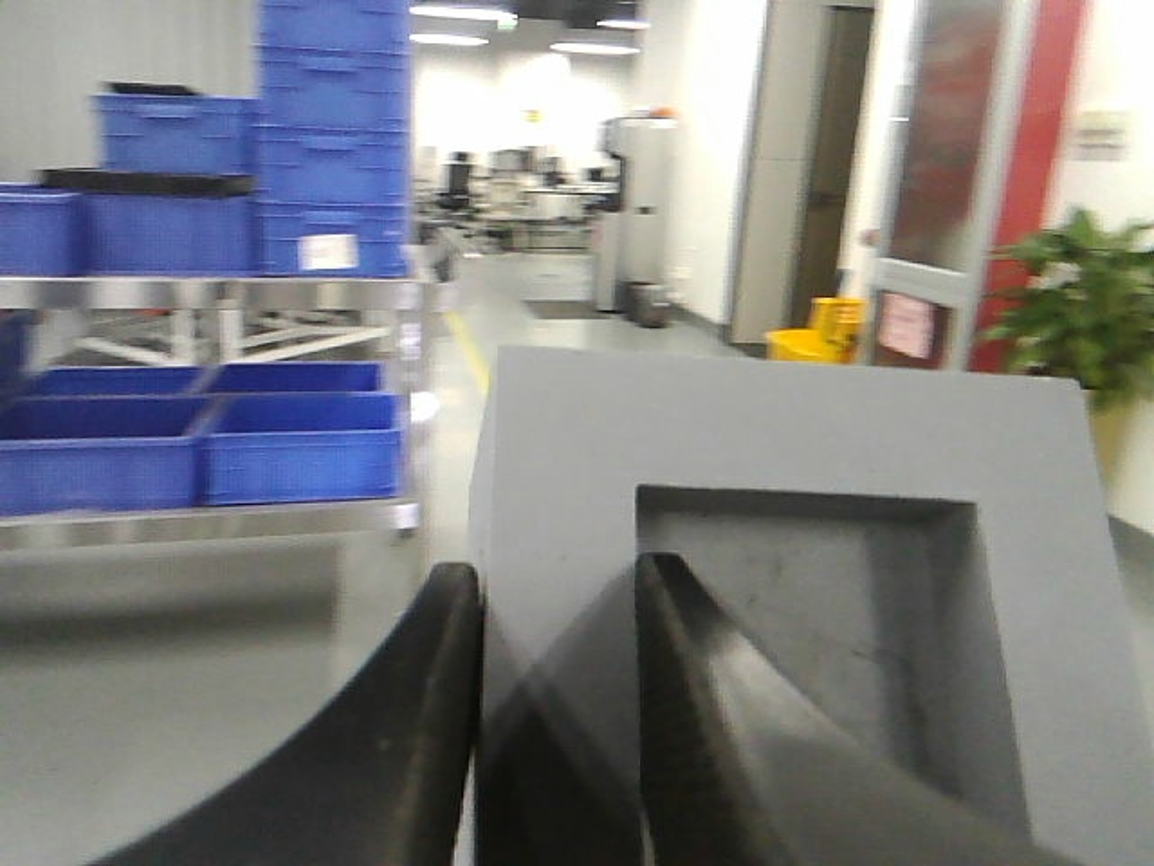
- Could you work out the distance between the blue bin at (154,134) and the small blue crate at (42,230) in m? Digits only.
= 0.31
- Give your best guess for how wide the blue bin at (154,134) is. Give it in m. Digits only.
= 0.15
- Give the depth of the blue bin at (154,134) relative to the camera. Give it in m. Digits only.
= 1.89
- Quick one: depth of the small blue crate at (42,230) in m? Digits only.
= 1.75
